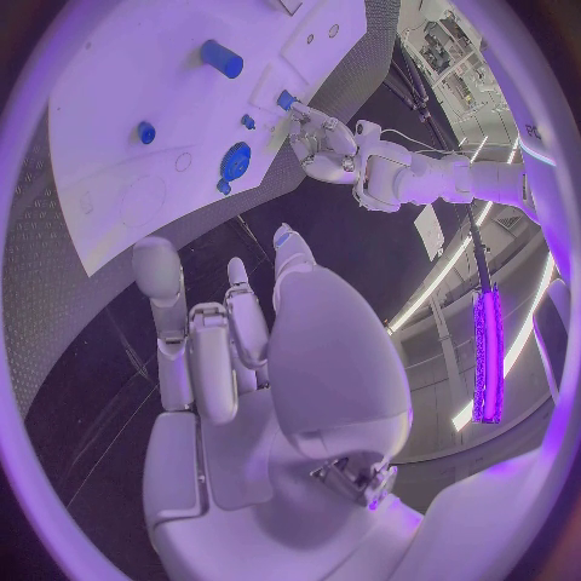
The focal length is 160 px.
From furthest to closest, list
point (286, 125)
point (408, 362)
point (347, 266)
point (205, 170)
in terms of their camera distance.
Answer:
1. point (408, 362)
2. point (347, 266)
3. point (286, 125)
4. point (205, 170)

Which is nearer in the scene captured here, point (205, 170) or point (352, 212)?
point (205, 170)

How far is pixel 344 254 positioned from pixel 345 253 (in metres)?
0.011

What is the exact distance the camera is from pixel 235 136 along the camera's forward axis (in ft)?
0.657

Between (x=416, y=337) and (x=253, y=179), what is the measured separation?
109.95 inches

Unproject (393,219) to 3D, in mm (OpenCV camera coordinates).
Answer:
(758, -391, 941)

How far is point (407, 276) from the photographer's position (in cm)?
100.7

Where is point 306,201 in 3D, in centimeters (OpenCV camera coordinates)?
(15.1, -47.8, 103.3)

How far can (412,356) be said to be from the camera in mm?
2038

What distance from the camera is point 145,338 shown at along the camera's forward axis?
55.9cm

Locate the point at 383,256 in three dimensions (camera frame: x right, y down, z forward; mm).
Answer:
(692, -193, 1016)

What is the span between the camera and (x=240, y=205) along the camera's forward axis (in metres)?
0.413

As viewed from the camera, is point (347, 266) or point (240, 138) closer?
point (240, 138)

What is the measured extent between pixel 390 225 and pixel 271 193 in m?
0.886

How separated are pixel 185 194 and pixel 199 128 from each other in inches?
3.73

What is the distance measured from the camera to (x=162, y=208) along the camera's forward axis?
18.3 cm

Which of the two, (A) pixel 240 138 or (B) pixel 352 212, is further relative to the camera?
(B) pixel 352 212

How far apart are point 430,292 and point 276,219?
2199 millimetres

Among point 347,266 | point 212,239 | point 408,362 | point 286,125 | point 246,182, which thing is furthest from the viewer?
point 408,362

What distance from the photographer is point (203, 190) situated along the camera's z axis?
23.9 cm

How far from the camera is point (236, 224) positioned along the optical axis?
1044mm

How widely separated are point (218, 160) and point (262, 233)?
0.930 meters

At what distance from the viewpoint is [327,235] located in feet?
3.492
